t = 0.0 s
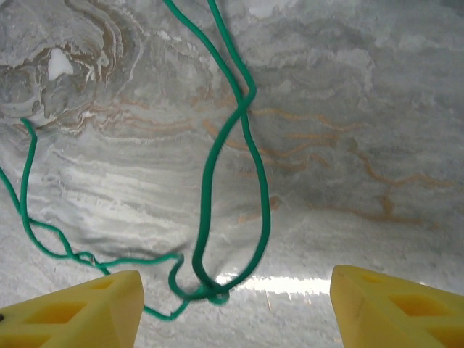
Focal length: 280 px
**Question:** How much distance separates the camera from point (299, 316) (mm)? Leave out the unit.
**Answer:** 128

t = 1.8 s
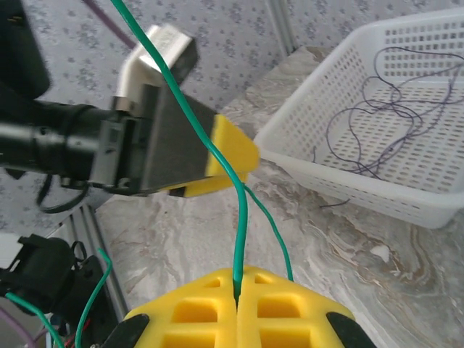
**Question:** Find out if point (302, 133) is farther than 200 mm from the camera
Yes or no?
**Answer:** yes

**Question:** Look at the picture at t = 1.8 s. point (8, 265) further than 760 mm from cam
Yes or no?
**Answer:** no

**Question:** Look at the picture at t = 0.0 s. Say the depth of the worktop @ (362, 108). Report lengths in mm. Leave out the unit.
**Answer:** 109

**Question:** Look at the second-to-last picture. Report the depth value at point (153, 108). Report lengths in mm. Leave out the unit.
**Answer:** 146

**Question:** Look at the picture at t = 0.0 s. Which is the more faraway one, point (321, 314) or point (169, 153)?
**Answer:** point (169, 153)

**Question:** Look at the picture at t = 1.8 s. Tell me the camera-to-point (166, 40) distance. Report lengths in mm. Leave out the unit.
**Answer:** 207

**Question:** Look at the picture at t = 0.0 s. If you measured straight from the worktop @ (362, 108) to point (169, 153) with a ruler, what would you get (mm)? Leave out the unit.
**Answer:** 92

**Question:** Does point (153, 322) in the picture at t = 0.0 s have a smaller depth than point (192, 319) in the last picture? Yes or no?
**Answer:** no

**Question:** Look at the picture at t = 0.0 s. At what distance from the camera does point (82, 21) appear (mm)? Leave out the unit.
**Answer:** 158

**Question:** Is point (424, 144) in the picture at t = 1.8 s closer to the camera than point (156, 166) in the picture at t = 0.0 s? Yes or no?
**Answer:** no

